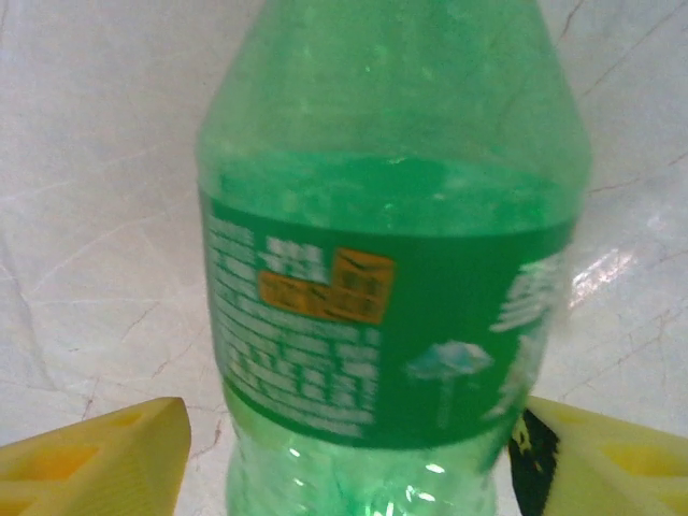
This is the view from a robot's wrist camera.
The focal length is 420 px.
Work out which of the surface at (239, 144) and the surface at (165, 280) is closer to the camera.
The surface at (239, 144).
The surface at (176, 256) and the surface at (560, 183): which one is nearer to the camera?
The surface at (560, 183).
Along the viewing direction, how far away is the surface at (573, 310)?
About 11 cm.
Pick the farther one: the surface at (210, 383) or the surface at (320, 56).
The surface at (210, 383).
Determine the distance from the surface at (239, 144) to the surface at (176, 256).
About 4 cm.
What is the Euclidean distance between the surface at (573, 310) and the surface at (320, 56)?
About 9 cm.
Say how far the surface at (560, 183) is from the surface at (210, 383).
About 12 cm.
